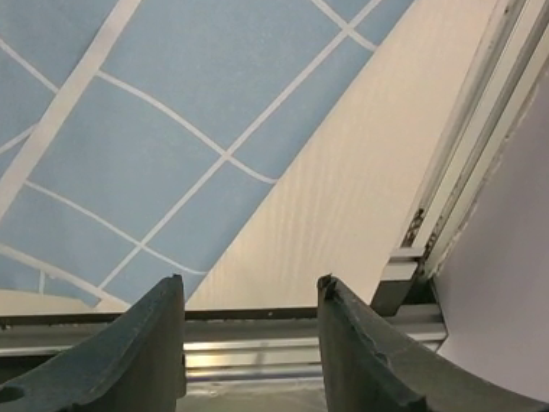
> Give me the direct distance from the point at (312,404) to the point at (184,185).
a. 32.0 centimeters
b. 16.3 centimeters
a
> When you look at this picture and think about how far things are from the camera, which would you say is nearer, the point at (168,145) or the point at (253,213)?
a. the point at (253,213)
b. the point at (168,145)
b
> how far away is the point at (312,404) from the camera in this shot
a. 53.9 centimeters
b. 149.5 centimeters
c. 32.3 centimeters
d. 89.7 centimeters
a
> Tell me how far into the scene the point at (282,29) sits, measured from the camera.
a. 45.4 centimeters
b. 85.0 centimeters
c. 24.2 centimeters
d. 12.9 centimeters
c
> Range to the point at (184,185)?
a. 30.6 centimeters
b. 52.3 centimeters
a
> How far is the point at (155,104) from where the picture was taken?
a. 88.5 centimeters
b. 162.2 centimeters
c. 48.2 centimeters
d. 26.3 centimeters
d
